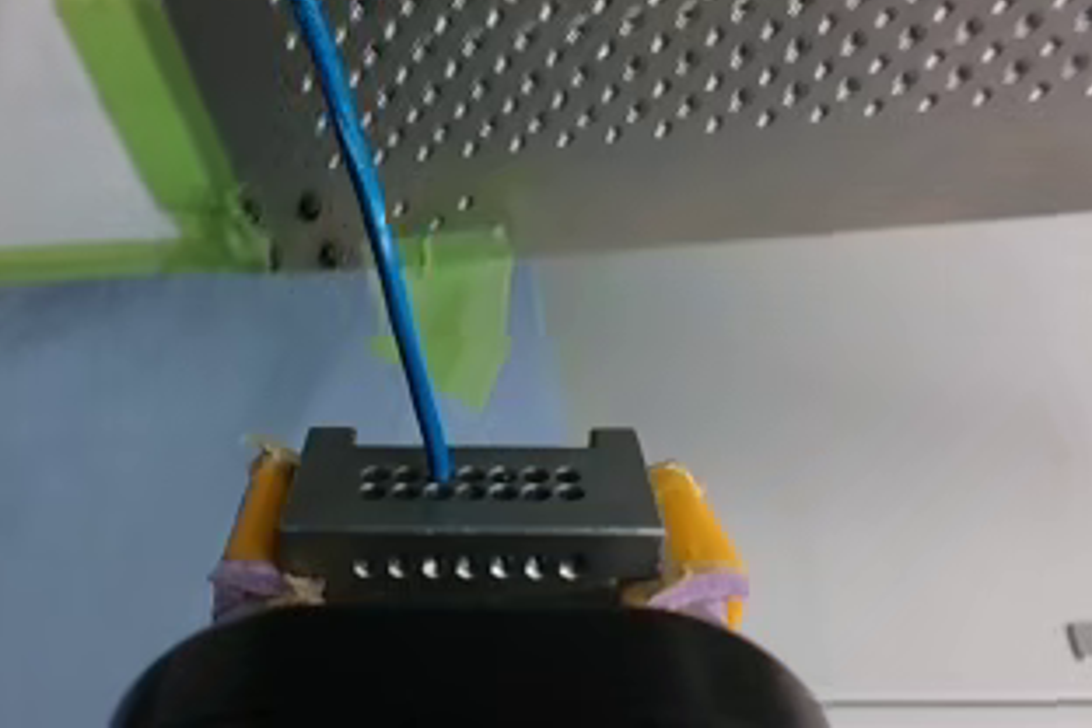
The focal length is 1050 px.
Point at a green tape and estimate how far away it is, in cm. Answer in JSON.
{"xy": [456, 264], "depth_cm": 50.4}
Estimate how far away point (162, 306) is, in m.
0.587
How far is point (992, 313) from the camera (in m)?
0.890
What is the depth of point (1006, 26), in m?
0.384
